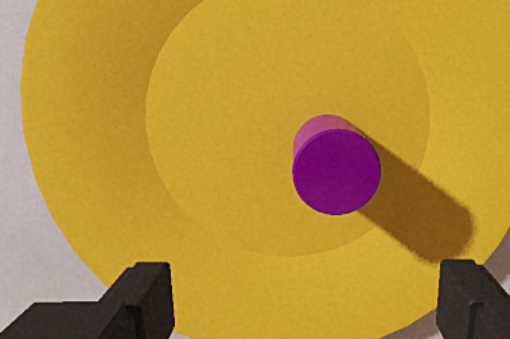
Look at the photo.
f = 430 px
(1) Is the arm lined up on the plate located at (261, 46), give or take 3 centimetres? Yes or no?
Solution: No
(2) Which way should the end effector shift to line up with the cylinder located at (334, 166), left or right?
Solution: Right
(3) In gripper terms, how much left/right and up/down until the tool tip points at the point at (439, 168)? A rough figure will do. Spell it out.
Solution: Right by seven centimetres; up by one centimetre
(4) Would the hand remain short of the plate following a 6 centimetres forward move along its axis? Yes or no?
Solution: Yes
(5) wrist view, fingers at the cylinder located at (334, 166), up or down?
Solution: Up
